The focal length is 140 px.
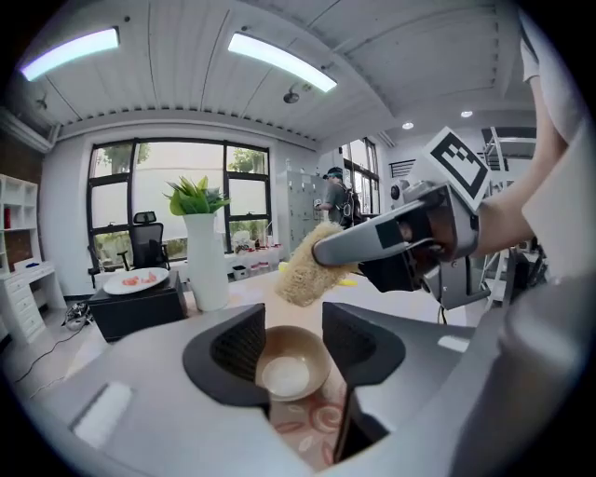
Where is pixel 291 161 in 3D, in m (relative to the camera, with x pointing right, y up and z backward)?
(-0.060, 1.667, -2.939)

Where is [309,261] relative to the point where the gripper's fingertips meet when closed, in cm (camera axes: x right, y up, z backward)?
(0.8, 2.8, -2.5)

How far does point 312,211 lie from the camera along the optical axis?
2719 mm

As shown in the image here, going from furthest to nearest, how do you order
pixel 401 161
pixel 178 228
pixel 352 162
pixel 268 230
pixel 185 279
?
pixel 401 161 → pixel 352 162 → pixel 268 230 → pixel 178 228 → pixel 185 279

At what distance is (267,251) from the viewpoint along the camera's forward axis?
8.208 ft

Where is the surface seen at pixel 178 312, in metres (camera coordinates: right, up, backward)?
(-0.236, -0.158, -0.218)

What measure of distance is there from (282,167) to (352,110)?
5.811 feet

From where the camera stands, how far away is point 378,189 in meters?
6.433

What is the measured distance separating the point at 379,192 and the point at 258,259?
6974 millimetres

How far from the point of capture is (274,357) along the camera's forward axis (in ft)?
0.601

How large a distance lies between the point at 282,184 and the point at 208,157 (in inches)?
59.58

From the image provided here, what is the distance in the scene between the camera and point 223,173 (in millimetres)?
2364

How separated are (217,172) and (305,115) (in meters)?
1.987

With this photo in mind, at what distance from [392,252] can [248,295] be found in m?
0.387

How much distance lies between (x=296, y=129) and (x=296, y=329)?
348.4cm

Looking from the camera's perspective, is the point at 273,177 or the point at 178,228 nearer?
the point at 178,228

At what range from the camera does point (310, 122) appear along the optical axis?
238.4 centimetres

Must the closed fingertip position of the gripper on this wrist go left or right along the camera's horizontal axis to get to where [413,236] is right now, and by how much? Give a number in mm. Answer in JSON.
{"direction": "right", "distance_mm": 90}

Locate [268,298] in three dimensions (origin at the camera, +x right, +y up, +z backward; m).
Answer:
(-0.070, -0.175, -0.368)

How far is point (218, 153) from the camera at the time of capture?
227.8cm

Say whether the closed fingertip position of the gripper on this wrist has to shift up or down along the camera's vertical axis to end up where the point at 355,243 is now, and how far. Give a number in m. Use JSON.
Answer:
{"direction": "up", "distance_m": 0.047}

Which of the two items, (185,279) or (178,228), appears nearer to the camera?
(185,279)

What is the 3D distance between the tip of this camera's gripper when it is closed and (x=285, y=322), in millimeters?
209

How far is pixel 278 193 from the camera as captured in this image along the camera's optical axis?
2626 millimetres

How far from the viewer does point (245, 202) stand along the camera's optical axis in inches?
105.46

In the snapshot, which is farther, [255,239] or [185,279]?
[255,239]

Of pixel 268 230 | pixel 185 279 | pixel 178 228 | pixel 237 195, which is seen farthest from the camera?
pixel 268 230
